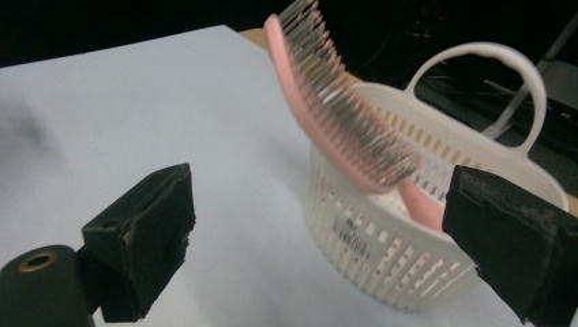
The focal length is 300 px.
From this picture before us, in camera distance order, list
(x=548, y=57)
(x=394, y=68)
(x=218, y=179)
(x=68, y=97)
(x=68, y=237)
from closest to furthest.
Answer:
(x=68, y=237) < (x=218, y=179) < (x=68, y=97) < (x=548, y=57) < (x=394, y=68)

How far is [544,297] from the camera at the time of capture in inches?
2.40

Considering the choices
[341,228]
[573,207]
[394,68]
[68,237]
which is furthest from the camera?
[394,68]

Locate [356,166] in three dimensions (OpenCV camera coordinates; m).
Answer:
(0.034, 0.002, 0.147)

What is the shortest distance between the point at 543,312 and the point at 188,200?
8.8 cm

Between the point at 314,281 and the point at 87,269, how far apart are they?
0.624ft

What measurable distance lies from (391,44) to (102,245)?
5.387 ft

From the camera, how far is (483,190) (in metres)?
0.076

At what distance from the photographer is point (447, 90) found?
179.9 cm

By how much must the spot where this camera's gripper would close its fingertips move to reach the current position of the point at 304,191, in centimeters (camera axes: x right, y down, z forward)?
(0.7, 2.1, 17.9)

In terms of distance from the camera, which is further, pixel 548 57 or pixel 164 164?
pixel 548 57

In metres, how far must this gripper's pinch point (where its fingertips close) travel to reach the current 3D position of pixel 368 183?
0.052

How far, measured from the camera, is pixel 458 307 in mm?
222

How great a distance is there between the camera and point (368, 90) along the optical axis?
249mm

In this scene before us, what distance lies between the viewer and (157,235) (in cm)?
7.0

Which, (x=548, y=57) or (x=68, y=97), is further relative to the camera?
(x=548, y=57)

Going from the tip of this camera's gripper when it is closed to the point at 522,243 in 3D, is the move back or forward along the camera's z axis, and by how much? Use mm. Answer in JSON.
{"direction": "back", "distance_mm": 47}

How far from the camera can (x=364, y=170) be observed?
15.0cm

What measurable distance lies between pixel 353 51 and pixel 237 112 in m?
1.395

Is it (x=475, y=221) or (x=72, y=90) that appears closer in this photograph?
(x=475, y=221)

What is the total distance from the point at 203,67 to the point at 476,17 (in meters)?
1.722

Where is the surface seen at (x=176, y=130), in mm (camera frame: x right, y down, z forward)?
(-128, -38, 339)

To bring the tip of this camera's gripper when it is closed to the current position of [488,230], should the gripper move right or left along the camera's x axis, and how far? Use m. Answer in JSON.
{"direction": "right", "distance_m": 0.042}

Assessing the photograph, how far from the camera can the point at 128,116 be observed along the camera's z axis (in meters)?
0.350

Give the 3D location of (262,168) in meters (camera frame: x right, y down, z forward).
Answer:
(-0.027, 0.005, 0.308)

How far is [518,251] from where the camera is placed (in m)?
0.066

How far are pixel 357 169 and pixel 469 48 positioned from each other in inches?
4.95
